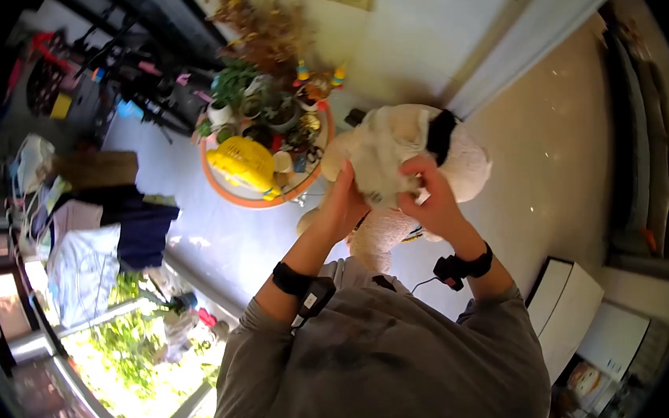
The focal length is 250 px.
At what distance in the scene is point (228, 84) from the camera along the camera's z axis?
71.0 cm

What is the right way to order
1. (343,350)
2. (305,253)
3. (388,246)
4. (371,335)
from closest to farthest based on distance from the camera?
1. (343,350)
2. (371,335)
3. (305,253)
4. (388,246)

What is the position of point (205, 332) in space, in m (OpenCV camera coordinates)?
(-0.696, 0.686, 1.084)

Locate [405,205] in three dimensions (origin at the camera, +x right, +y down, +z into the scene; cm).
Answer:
(9.2, -0.4, 30.8)

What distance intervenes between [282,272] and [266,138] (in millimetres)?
591

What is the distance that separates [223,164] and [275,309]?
1.472 feet

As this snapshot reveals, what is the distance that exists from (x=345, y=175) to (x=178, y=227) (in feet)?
5.443

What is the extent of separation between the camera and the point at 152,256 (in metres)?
0.762

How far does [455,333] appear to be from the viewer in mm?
271

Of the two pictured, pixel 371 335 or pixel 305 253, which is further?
pixel 305 253

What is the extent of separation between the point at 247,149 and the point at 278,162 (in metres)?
0.134

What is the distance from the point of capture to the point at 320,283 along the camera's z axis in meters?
0.319

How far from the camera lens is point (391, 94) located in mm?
705

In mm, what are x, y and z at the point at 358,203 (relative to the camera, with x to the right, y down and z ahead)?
(32, -8, 332)

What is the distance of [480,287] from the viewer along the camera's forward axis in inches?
12.69

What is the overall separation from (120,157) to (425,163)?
3.501 ft

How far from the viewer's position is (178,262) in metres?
1.294

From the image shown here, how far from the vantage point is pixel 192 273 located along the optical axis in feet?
4.369

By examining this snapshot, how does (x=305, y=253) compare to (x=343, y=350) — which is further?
(x=305, y=253)

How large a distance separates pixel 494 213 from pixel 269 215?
167.8 cm

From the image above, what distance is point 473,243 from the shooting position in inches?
12.35

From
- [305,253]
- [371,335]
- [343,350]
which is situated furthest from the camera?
[305,253]
